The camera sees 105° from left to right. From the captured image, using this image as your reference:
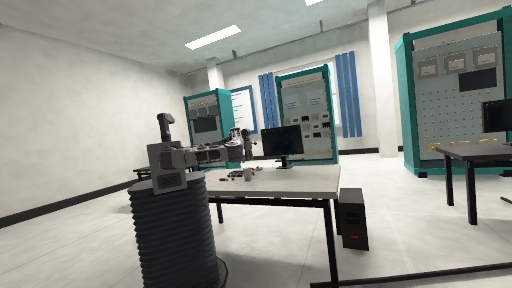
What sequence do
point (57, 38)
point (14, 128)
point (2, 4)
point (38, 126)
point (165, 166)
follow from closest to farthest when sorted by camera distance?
1. point (165, 166)
2. point (2, 4)
3. point (14, 128)
4. point (38, 126)
5. point (57, 38)

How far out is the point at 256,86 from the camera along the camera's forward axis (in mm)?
7882

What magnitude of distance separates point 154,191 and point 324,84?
14.863 feet

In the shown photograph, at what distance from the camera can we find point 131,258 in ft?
7.271

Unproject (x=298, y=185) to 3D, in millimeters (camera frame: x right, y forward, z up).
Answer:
(336, 1580, -328)

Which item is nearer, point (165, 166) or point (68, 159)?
point (165, 166)

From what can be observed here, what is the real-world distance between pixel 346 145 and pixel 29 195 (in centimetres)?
842.9

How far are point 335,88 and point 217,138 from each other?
4127 mm

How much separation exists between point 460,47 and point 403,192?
8.196 feet

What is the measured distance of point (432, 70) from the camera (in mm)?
3327

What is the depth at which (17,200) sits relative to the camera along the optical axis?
4.191 metres

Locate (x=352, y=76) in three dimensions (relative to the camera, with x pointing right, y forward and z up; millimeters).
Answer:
(2991, 6193, 2092)

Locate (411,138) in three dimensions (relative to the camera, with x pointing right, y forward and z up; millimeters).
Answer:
(2783, 3577, 98)

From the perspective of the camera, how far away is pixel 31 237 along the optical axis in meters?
3.195

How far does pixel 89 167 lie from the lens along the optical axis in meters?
5.389

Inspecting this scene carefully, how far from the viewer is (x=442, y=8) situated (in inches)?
212.37

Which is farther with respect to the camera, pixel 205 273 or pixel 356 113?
pixel 356 113

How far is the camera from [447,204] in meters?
2.480

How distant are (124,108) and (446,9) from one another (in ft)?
31.785

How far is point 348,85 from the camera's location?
626.7cm

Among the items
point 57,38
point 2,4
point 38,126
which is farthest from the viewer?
point 57,38

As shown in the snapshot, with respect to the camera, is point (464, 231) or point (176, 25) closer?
point (464, 231)

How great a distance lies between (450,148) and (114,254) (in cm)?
412.4
